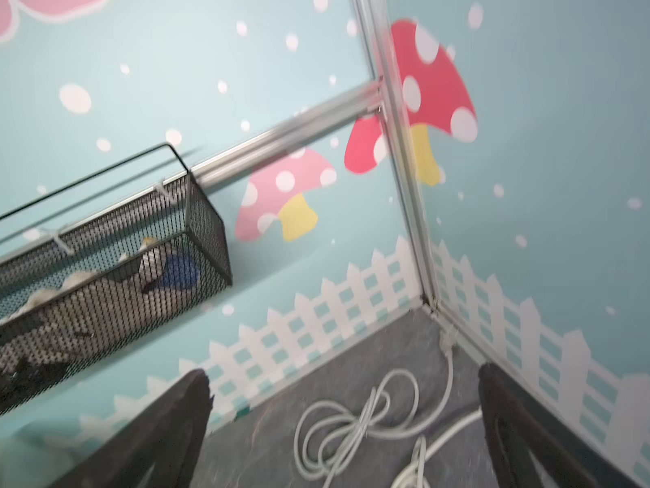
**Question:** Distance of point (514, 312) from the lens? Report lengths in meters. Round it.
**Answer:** 0.39 m.

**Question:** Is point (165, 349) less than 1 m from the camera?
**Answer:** Yes.

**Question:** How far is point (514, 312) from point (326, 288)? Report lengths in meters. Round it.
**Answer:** 0.34 m.

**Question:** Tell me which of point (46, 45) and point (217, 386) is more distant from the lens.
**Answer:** Point (217, 386).

